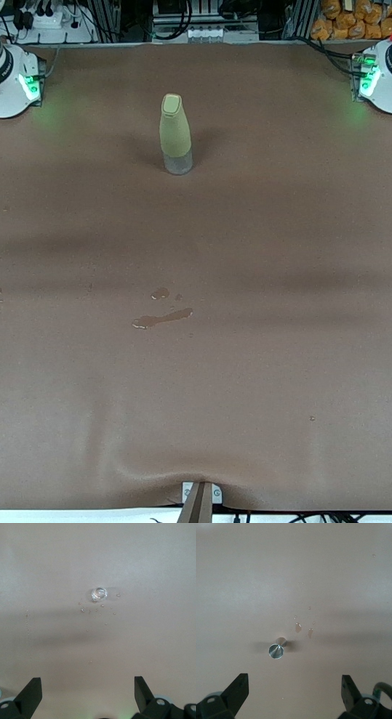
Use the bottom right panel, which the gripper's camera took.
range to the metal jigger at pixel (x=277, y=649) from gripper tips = 354 millimetres
